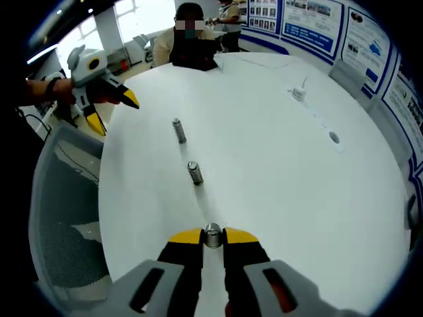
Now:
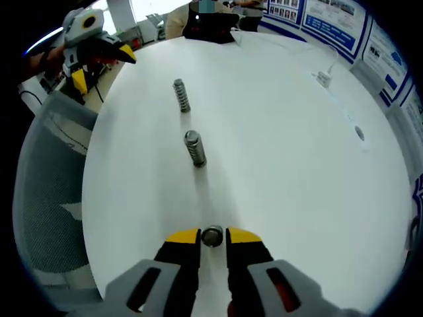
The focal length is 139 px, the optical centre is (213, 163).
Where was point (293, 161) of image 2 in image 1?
[272, 172]
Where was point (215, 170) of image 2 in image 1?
[211, 187]
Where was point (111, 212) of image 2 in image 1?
[129, 228]
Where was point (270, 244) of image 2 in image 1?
[259, 238]
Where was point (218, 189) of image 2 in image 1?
[214, 200]
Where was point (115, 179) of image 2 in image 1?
[130, 201]
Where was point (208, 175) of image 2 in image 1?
[206, 191]
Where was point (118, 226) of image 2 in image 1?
[137, 238]
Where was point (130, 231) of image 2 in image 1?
[148, 240]
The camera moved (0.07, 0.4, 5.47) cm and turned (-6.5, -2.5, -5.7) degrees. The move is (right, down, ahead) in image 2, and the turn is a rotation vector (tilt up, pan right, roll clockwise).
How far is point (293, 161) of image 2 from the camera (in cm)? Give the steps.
Same point in image 1: (272, 172)
Lens distortion: too large to triangulate
Estimated depth ≈ 16.6 cm
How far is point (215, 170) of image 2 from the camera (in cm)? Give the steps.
Same point in image 1: (211, 187)
Lens distortion: small
Corrected for the turn = (211, 187) rotated by (6.5, 2.5, 5.7) degrees = (215, 171)
Shift in y = 171 - 170 = 1 px, too small to triangulate
Estimated depth ≈ 16.6 cm
